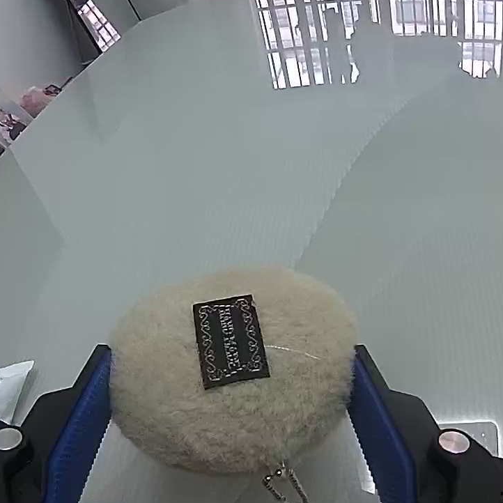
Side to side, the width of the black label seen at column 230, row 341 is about 1.6 cm.
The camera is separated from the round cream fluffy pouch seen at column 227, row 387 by 9.8 cm.
